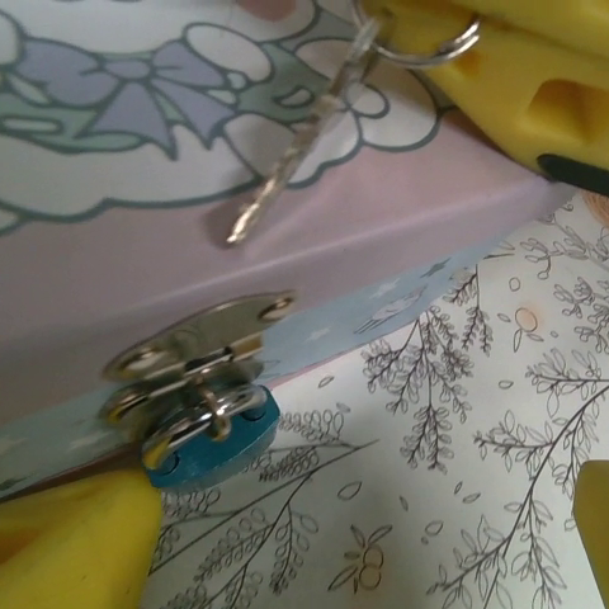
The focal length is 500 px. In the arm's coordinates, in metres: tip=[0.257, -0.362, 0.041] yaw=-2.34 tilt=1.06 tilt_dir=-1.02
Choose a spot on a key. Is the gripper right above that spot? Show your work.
Key: at (293, 165)
Spot straight below the gripper: (324, 507)
Gap right in the image: about -0.031 m
Gap up in the image: about 0.022 m
Image right, in the arm's axes = (cos(yaw), sin(yaw)) = (cos(-2.34), sin(-2.34)) = (-0.696, -0.718)
Image up, in the arm's axes = (-sin(yaw), cos(yaw)) = (0.718, -0.696)
Move = gap right * image right + gap up * image up = -0.031 * (-0.696, -0.718) + 0.022 * (0.718, -0.696) = (0.037, 0.007) m
Target = tip + move = (0.257, -0.362) + (0.037, 0.007) = (0.294, -0.355) m
Length of the move = sqrt(0.037^2 + 0.007^2) = 0.038 m
Lined up (within 0.02 m)? 0.038 >= 0.02, so no
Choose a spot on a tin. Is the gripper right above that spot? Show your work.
Tin: at (100, 273)
Spot straight below the gripper: (324, 507)
Gap right in the image: about -0.047 m
Gap up in the image: about 0.006 m
Image right, in the arm's axes = (cos(yaw), sin(yaw)) = (cos(-2.34), sin(-2.34)) = (-0.696, -0.718)
Image up, in the arm's axes = (-sin(yaw), cos(yaw)) = (0.718, -0.696)
Move = gap right * image right + gap up * image up = -0.047 * (-0.696, -0.718) + 0.006 * (0.718, -0.696) = (0.037, 0.030) m
Target = tip + move = (0.257, -0.362) + (0.037, 0.030) = (0.294, -0.332) m
Length of the move = sqrt(0.037^2 + 0.030^2) = 0.048 m
Lined up (within 0.02 m)? 0.048 >= 0.02, so no
